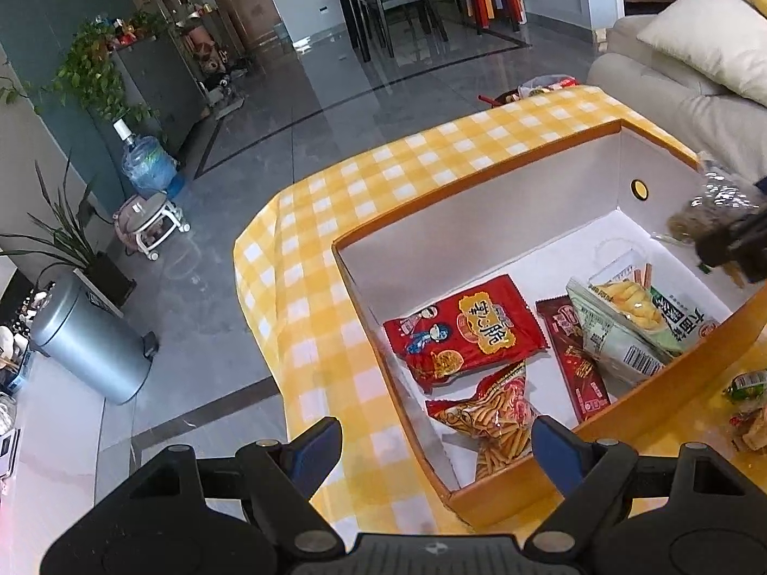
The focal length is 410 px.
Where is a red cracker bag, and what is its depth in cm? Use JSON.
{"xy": [484, 325], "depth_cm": 33.3}
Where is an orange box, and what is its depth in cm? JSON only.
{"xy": [547, 215], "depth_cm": 37.4}
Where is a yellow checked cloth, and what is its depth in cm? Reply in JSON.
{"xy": [297, 308], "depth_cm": 43.4}
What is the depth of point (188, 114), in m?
2.341
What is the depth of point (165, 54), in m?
2.051
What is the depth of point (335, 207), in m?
0.538
